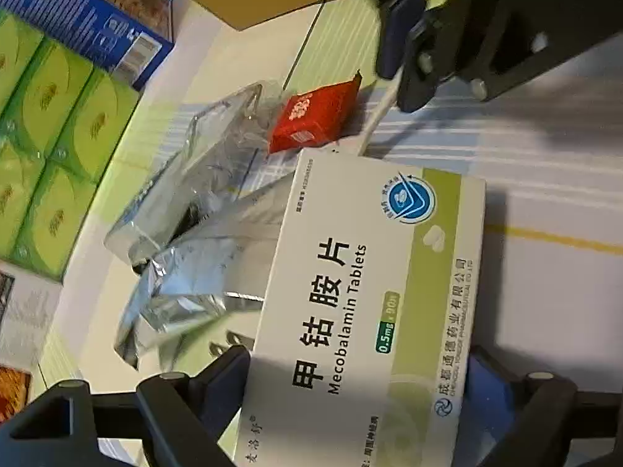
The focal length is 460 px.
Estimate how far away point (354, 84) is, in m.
0.244
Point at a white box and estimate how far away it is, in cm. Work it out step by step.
Position in the image: (366, 306)
Endpoints: (262, 310), (470, 342)
Size in the image = √((470 − 262)² + (342 − 310)²) = 210 px
Actual size ≈ 6.5 cm
Depth = focal length × actual size ÷ size in the image = 460 × 6.5 ÷ 210 = 14.2 cm
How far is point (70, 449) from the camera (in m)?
0.060
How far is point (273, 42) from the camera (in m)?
0.349
